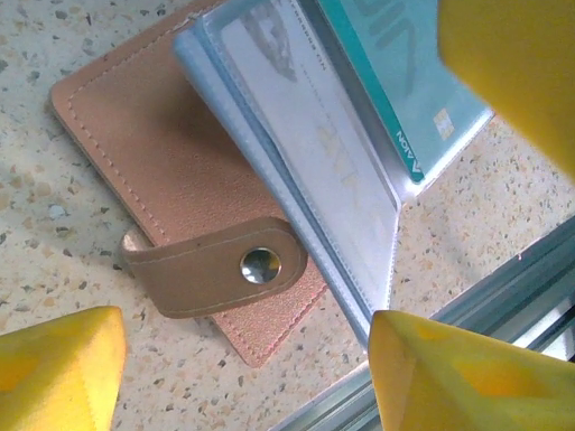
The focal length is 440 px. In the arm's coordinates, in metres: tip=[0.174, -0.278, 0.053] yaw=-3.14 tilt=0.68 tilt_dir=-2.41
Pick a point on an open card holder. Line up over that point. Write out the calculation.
Open card holder: pixel (176, 168)
Spot straight below the gripper: (207, 306)
Error right in the image: about -0.001 m
Error up in the image: about 0.034 m
Image right, in the arm's axes = (cos(yaw), sin(yaw)) = (cos(-3.14), sin(-3.14)) = (-1.000, -0.002)
Image up, in the arm's axes = (-sin(yaw), cos(yaw)) = (0.002, -1.000)
Move = error right * image right + error up * image up = -0.001 * (-1.000, -0.002) + 0.034 * (0.002, -1.000) = (0.001, -0.034) m
Target = tip + move = (0.174, -0.278) + (0.001, -0.034) = (0.175, -0.312) m
Distance to move = sqrt(0.001^2 + (-0.034)^2) = 0.034 m
Lined up to begin with (within 0.02 m)? 0.034 >= 0.02, so no
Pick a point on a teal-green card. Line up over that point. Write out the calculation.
Teal-green card: pixel (386, 39)
Spot straight below the gripper: (207, 306)
Error right in the image: about 0.069 m
Error up in the image: about 0.077 m
Image right, in the arm's axes = (cos(yaw), sin(yaw)) = (cos(-3.14), sin(-3.14)) = (-1.000, -0.002)
Image up, in the arm's axes = (-sin(yaw), cos(yaw)) = (0.002, -1.000)
Move = error right * image right + error up * image up = 0.069 * (-1.000, -0.002) + 0.077 * (0.002, -1.000) = (-0.069, -0.077) m
Target = tip + move = (0.174, -0.278) + (-0.069, -0.077) = (0.105, -0.355) m
Distance to move = sqrt((-0.069)^2 + (-0.077)^2) = 0.103 m
Lined up to begin with (within 0.02 m)? 0.103 >= 0.02, so no
